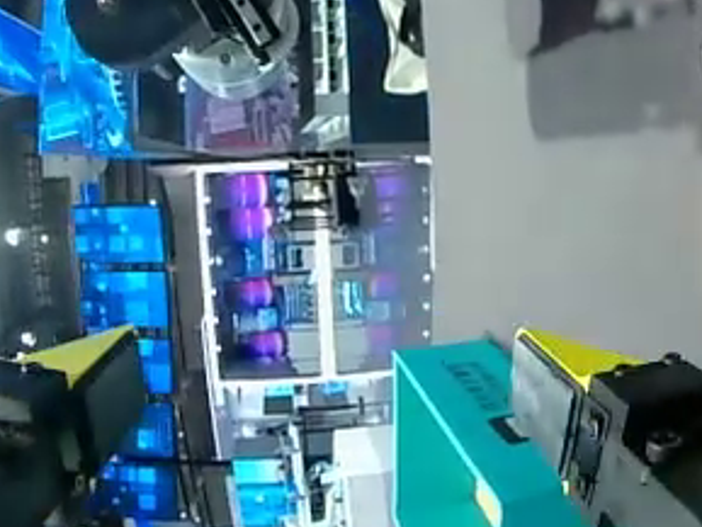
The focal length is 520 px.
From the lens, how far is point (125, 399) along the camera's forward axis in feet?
0.32

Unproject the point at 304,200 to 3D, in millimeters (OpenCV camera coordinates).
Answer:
(-528, -716, 5832)

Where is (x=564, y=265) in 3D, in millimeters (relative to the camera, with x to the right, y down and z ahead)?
(219, 9, 500)

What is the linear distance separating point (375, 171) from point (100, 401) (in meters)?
4.99

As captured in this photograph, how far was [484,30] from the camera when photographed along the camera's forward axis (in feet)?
2.03

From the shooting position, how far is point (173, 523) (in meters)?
6.44

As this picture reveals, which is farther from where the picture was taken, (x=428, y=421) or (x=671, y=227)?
(x=428, y=421)

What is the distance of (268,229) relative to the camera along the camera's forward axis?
6421 mm

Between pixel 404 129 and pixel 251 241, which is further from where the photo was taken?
pixel 251 241

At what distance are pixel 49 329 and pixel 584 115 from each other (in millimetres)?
7126

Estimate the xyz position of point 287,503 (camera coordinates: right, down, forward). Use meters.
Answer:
(-0.807, 3.224, 6.259)

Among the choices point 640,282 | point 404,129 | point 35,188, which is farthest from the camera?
point 35,188

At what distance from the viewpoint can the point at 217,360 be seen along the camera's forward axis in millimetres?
6599

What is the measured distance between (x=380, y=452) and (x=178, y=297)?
10.655 feet

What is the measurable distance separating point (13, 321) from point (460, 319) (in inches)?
246.40

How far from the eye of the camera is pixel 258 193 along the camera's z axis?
6.38 meters

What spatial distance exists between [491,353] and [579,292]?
20.5cm

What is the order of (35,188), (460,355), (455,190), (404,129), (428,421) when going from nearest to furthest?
(460,355)
(428,421)
(455,190)
(404,129)
(35,188)

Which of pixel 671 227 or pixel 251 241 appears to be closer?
pixel 671 227

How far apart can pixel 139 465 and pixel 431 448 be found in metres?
6.99

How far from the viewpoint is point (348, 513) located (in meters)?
4.86

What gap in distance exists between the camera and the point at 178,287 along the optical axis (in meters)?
6.48

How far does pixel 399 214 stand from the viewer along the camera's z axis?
476.7 cm
